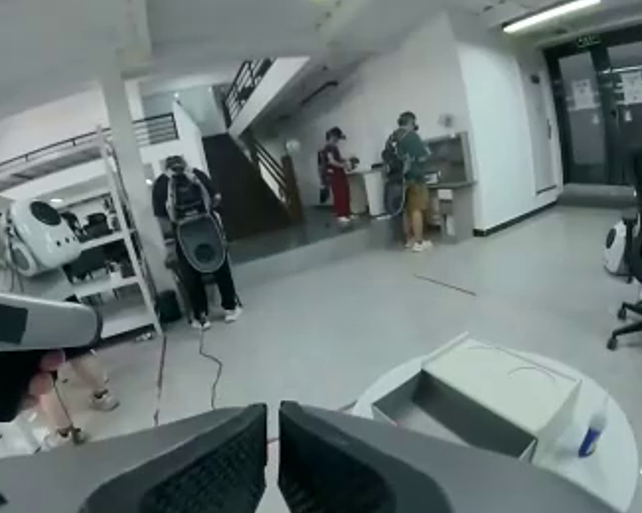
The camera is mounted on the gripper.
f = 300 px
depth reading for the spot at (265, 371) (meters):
1.73
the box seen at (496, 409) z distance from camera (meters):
0.39
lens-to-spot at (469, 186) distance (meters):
3.41
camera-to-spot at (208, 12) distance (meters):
2.11
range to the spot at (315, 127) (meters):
5.47
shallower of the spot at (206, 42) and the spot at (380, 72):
spot at (206, 42)
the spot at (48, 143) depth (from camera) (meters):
4.43
